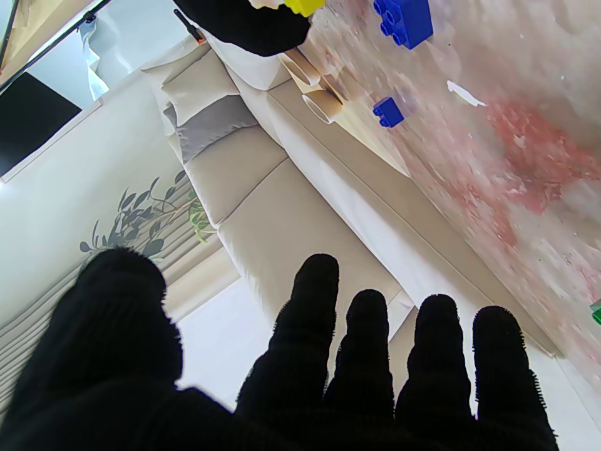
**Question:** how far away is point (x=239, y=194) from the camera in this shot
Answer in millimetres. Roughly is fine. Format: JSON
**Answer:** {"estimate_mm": 715}

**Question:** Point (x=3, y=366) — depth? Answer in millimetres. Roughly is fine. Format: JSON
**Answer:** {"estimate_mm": 757}

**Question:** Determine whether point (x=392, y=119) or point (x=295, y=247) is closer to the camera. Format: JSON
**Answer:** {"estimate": "point (x=392, y=119)"}

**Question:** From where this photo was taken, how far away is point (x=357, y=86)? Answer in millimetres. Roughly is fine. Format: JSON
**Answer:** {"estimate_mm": 482}

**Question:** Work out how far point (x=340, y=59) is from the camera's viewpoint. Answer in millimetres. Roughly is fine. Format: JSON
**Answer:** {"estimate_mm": 471}

